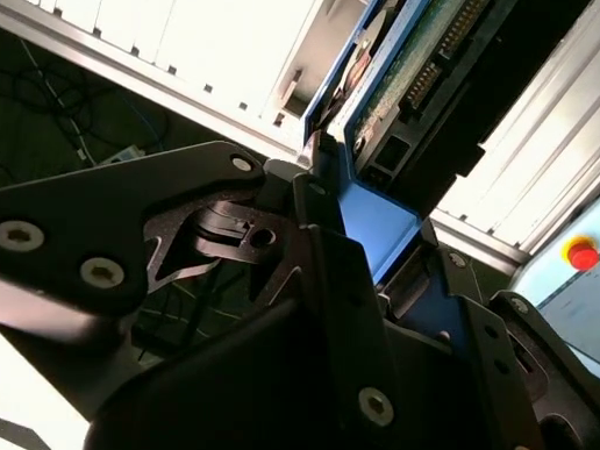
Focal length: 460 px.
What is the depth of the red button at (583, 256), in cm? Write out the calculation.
True span ≈ 3.0 cm
Edges: (568, 256), (598, 256)
Span in pixels = 598 - 568 = 30 px
Distance from the camera = focal length · true span / span in pixels = 460 · 3.0 / 30 = 46.0 cm
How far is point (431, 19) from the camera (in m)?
0.131
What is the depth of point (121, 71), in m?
0.471
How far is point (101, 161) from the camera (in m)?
1.429
